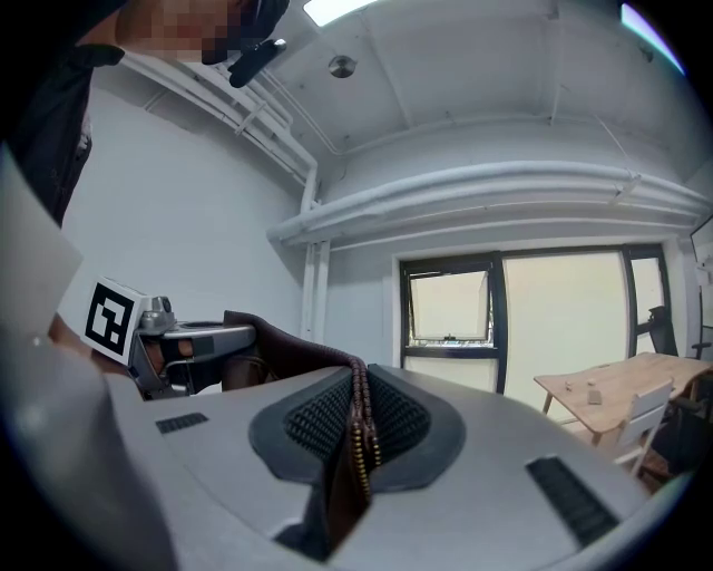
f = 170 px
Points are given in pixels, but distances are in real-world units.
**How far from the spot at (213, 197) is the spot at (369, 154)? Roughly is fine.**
Around 1.7 m

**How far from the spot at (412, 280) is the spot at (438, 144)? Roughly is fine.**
Around 1.5 m

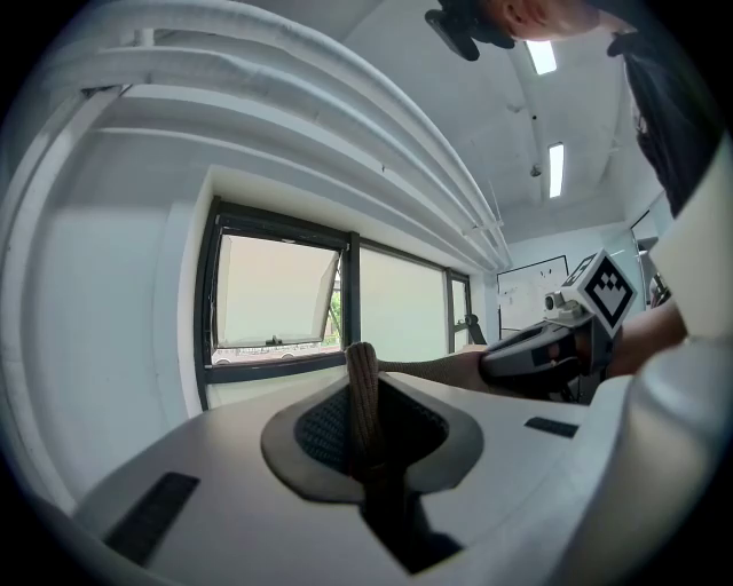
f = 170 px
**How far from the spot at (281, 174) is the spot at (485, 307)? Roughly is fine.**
Around 3.4 m

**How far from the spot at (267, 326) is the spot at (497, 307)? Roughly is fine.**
Around 3.2 m

